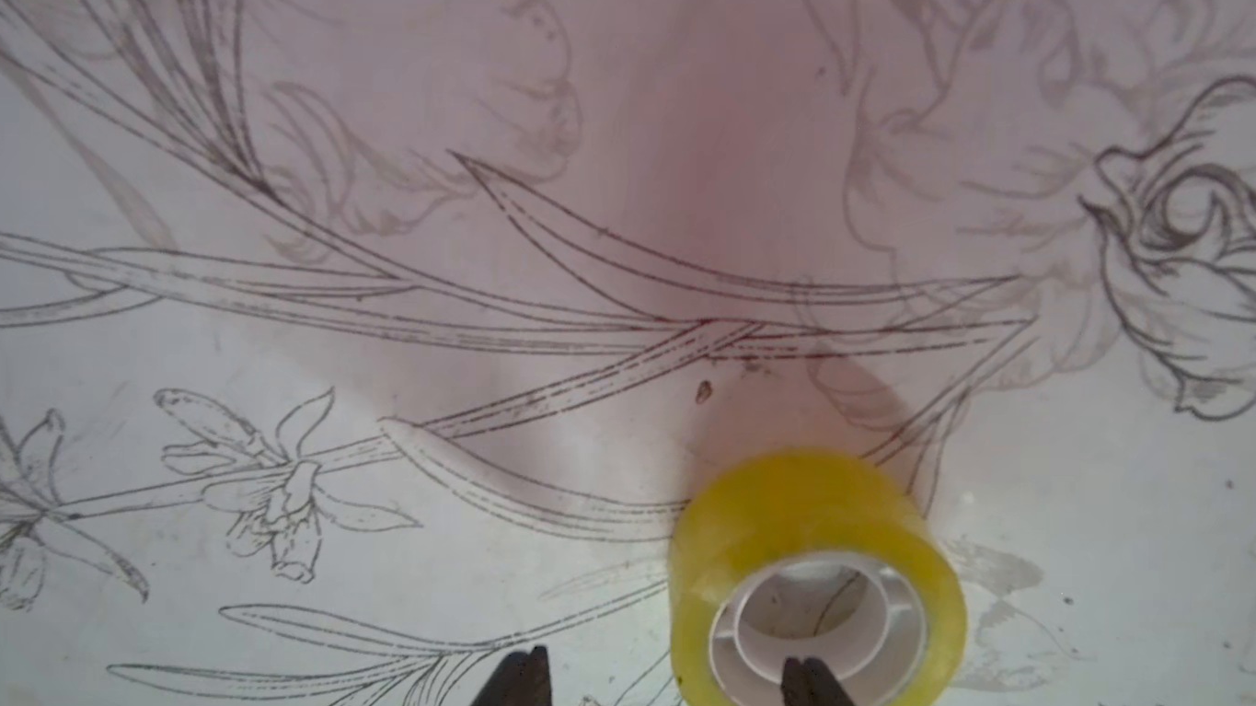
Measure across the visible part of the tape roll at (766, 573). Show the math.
Real span ≈ 4.4 cm
Edges: (671, 623), (952, 572)
Apparent span = √((952 - 671)² + (623 - 572)²) = 286 px
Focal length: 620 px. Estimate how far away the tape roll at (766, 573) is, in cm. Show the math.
Depth = focal length · real span / apparent span = 620 · 4.4 / 286 = 9.5 cm
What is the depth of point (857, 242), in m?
0.095
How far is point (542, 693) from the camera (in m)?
0.088
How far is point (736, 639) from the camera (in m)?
0.106
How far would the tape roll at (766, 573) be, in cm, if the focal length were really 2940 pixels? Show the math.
Depth = focal length · real span / apparent span = 2940 · 4.4 / 286 = 45.2 cm
